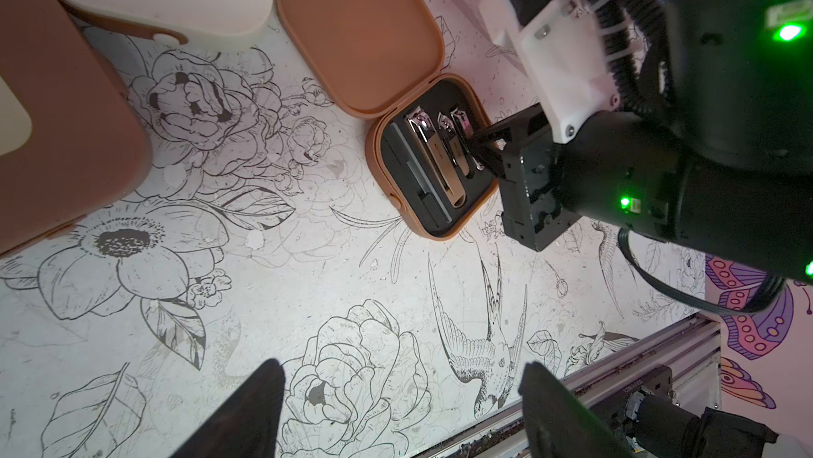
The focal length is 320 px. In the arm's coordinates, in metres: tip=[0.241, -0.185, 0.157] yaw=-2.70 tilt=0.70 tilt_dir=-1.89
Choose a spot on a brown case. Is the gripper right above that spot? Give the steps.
Brown case: pixel (356, 19)
Where the gripper would land: (300, 281)
Gap right in the image ≈ 0.039 m
Gap up in the image ≈ 0.181 m
Image right, in the arm's axes = (cos(yaw), sin(yaw)) = (cos(-2.70), sin(-2.70)) = (-0.904, -0.427)
Image up, in the arm's axes = (-sin(yaw), cos(yaw)) = (0.427, -0.904)
Move = gap right · image right + gap up · image up = 0.039 · (-0.904, -0.427) + 0.181 · (0.427, -0.904) = (0.042, -0.180) m
Target = tip + move = (0.241, -0.185) + (0.042, -0.180) = (0.283, -0.365) m
Distance to move = √(0.042² + (-0.180)²) = 0.185 m
Lined up (within 0.02 m)? 0.185 ≥ 0.02, so no
